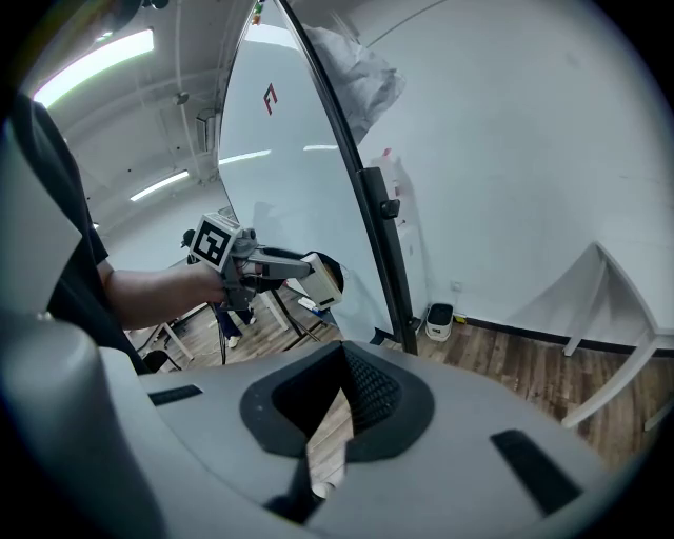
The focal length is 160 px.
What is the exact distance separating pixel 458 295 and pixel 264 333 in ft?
7.277

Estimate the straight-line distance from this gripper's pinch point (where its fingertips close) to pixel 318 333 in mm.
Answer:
1672

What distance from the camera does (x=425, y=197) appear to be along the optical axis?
2.937 feet

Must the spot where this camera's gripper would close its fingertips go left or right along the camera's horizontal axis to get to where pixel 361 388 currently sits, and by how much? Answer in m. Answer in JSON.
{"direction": "right", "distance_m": 0.020}

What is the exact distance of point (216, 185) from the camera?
3374mm

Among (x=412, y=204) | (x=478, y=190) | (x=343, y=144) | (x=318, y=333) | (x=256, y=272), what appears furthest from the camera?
(x=318, y=333)

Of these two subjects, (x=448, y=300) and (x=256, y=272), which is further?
(x=448, y=300)

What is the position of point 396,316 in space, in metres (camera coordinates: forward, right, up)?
(0.266, 0.100, -0.090)

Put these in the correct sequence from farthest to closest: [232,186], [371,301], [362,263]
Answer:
1. [232,186]
2. [371,301]
3. [362,263]

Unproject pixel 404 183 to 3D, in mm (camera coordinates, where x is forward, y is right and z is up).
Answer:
(939, 430, 544)

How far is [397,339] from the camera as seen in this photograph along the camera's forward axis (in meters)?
0.309

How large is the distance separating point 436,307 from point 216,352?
9.248ft

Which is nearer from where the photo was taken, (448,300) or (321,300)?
(321,300)

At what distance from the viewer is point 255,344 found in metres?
1.765

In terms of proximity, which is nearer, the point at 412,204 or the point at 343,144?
the point at 343,144

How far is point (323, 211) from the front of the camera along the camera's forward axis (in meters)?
0.292

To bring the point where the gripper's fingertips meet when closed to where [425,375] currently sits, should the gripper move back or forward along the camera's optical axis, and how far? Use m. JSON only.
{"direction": "back", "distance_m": 0.045}

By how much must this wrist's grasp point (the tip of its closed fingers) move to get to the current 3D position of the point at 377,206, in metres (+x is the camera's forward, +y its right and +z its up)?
(0.088, 0.055, 0.129)

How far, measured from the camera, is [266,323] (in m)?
2.107

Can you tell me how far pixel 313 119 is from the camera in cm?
19.5

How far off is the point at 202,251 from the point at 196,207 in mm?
4794

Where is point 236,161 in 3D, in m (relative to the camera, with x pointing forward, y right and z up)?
(0.535, -0.442, 0.447)

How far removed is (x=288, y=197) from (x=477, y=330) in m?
1.510

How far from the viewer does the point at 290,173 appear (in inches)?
12.14

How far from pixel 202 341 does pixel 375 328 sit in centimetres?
329.0

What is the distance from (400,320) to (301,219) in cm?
30.6

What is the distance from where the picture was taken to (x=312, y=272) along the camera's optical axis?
272 millimetres
